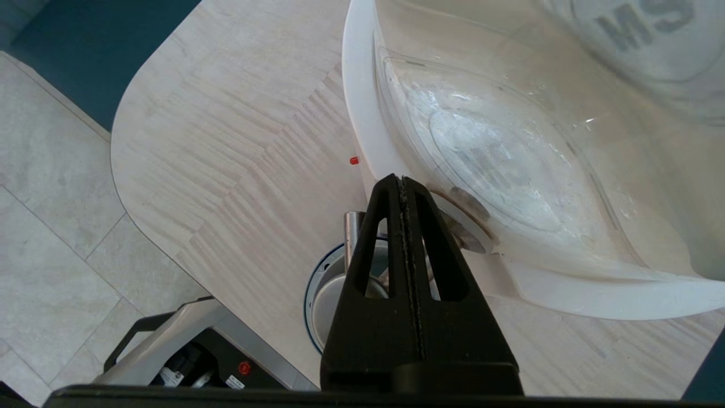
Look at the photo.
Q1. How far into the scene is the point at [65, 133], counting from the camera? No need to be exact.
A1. 1261 millimetres.

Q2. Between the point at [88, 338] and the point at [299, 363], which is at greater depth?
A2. The point at [88, 338].

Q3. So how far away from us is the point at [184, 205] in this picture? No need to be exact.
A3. 395 millimetres.

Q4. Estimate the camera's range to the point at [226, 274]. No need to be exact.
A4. 380 millimetres.

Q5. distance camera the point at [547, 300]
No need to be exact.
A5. 130 millimetres.

